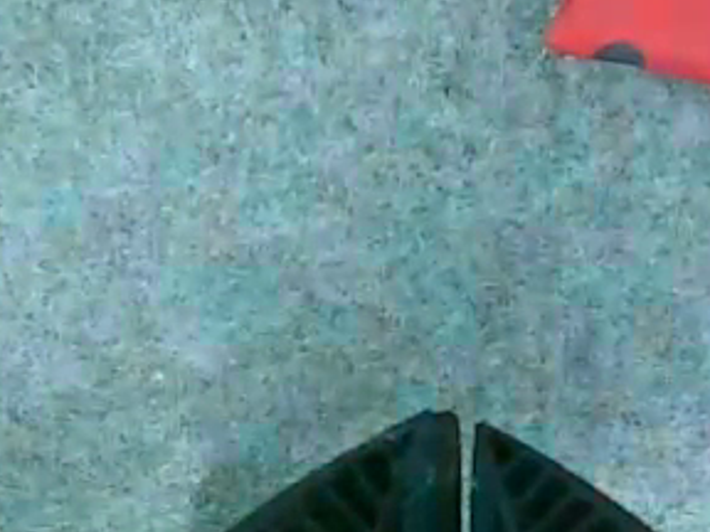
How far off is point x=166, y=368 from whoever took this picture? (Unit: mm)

245

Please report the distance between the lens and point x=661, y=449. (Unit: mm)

237

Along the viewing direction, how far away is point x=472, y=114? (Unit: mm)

215

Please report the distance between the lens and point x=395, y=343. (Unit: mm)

236

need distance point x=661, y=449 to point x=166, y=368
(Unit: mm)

108

